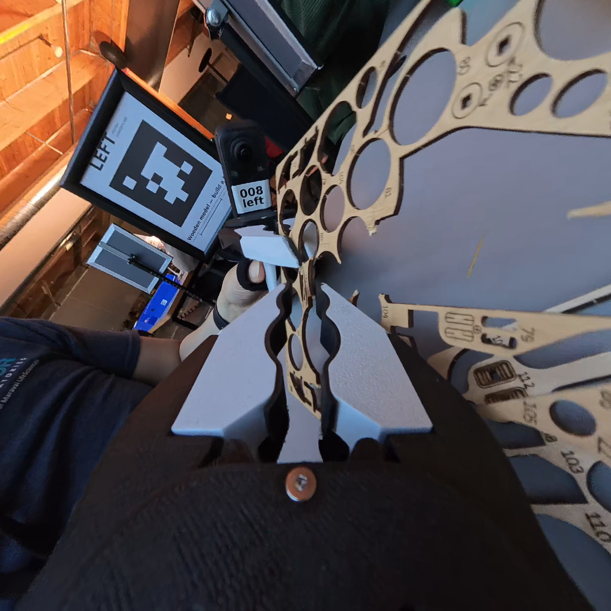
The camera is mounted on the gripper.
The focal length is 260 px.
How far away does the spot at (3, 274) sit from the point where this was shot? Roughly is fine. The depth is 352 centimetres.
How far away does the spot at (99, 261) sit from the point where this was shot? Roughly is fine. The depth is 129 centimetres.
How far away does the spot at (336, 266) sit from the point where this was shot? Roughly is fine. The depth is 23 centimetres.
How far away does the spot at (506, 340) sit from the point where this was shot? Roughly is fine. The depth is 7 centimetres.
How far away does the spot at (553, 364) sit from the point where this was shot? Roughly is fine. The depth is 9 centimetres.
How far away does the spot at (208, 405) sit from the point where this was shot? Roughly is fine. The depth is 7 centimetres.
